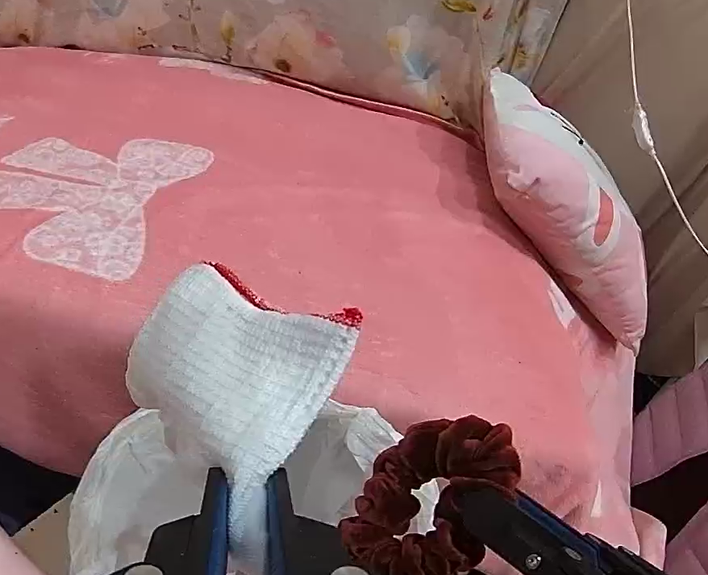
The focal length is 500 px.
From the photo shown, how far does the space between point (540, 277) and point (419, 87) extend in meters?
0.45

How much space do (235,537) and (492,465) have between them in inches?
4.35

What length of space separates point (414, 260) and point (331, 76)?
0.51 meters

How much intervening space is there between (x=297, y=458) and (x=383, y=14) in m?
0.74

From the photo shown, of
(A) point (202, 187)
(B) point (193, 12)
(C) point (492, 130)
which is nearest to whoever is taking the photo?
(A) point (202, 187)

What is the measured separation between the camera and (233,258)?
1.395 feet

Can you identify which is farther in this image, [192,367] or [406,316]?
[406,316]

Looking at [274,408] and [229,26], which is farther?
[229,26]

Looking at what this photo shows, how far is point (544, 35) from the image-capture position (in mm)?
763

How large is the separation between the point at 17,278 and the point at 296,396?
31.7cm

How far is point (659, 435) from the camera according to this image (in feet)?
2.40

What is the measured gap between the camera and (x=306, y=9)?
2.553 ft

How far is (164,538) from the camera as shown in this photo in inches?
3.20

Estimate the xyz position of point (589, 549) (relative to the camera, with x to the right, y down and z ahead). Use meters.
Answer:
(0.097, 0.094, 0.158)

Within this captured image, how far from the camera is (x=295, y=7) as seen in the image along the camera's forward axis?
2.547 ft

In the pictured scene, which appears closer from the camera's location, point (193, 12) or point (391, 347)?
point (391, 347)

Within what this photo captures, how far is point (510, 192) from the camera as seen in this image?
59.2 centimetres

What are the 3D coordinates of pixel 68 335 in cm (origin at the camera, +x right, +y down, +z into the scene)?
(-21.4, 3.2, 33.0)

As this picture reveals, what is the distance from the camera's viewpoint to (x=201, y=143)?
57.8cm

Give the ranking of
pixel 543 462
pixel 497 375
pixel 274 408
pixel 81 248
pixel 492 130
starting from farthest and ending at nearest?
pixel 492 130 → pixel 497 375 → pixel 543 462 → pixel 81 248 → pixel 274 408

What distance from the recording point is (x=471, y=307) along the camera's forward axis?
1.631 ft

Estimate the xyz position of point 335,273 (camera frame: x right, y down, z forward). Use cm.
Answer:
(-1.7, -1.3, 46.0)

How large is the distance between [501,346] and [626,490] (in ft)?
1.54
